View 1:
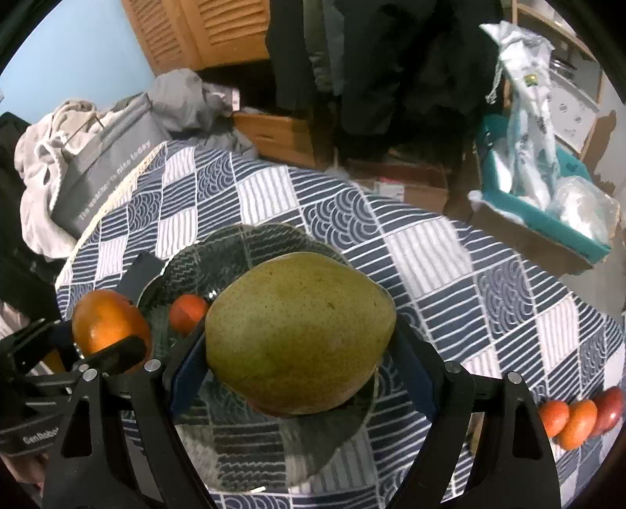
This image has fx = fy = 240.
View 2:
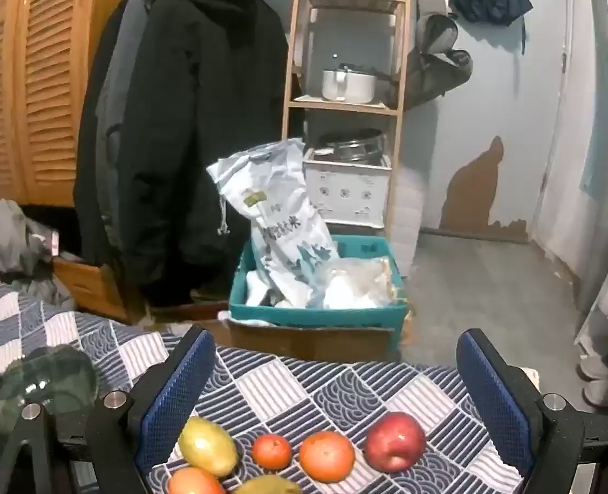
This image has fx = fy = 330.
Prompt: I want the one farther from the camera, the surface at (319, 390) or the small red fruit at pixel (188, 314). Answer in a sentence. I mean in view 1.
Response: I think the small red fruit at pixel (188, 314).

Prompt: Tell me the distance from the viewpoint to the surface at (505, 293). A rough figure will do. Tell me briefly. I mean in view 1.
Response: Maybe 177 millimetres.

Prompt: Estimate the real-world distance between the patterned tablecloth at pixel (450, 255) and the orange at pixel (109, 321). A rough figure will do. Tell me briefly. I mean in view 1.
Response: Roughly 278 millimetres in a straight line.

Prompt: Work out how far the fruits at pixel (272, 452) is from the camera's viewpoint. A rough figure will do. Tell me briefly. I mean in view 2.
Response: Roughly 319 millimetres from the viewpoint.

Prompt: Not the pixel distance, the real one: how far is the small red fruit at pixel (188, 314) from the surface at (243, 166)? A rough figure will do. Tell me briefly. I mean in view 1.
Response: Somewhere around 207 millimetres.

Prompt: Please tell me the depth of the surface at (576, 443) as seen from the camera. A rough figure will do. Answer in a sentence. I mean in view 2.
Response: The surface at (576, 443) sits about 48 millimetres away.

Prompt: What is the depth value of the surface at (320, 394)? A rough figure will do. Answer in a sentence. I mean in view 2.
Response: The surface at (320, 394) sits about 419 millimetres away.

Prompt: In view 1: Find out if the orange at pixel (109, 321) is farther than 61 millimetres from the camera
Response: yes

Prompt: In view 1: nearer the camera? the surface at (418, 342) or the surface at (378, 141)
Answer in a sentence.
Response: The surface at (418, 342) is nearer.

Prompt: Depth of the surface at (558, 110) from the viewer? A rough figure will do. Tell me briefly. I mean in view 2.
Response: 1248 millimetres or so.

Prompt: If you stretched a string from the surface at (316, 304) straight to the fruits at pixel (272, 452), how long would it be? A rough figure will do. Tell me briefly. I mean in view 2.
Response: 359 millimetres

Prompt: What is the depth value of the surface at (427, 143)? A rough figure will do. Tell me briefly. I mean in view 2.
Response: Close to 1053 millimetres.

